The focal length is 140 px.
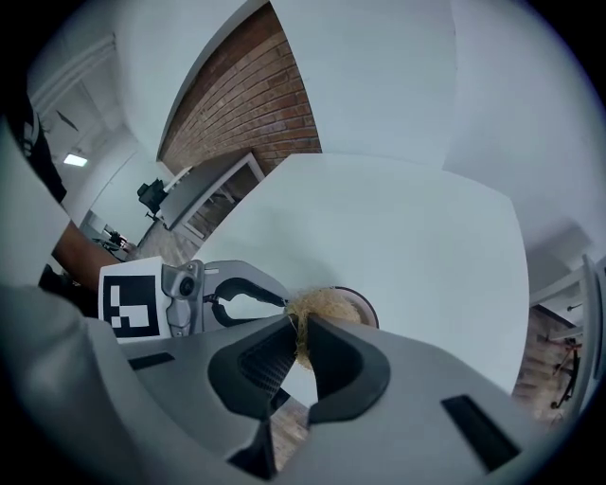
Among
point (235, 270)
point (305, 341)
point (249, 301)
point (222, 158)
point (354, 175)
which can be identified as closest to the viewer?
point (305, 341)

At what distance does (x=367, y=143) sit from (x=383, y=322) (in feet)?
1.57

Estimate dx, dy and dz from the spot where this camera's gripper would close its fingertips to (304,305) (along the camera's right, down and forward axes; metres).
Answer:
(0.008, 0.000, 0.007)

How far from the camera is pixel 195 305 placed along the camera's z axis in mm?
116

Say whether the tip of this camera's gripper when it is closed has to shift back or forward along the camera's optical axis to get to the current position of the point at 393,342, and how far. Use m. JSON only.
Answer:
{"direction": "back", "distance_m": 0.049}

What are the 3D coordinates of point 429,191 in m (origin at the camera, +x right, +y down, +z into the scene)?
(0.299, -0.120, 0.265)

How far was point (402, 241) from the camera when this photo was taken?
0.23 metres

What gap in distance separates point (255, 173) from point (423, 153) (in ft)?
3.56

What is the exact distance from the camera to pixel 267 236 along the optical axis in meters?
0.33

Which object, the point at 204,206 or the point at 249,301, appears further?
the point at 204,206

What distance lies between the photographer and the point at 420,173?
0.30m

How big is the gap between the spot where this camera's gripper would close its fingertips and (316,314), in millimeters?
18

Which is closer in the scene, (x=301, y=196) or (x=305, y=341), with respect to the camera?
(x=305, y=341)

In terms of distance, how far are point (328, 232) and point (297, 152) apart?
730 millimetres

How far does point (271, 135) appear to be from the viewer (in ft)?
2.49

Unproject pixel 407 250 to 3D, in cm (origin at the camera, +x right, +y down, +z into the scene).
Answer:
(18.4, 1.4, 22.0)

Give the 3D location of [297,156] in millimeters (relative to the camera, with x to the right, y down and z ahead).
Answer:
(-23, -352, 536)

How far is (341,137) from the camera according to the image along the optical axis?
16.11 inches

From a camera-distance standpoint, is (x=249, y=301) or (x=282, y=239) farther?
(x=282, y=239)

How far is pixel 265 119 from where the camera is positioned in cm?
66.8

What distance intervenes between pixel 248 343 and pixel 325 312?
6.8cm

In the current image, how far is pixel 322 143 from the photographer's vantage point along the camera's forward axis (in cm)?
46.8

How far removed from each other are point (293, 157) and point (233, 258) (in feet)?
1.53

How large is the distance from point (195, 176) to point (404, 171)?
1514mm

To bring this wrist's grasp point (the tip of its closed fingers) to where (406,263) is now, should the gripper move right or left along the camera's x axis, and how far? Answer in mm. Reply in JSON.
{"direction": "right", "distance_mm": 181}

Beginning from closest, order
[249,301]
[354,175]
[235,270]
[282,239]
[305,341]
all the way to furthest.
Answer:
[305,341], [235,270], [249,301], [282,239], [354,175]

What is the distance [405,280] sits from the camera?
197 mm
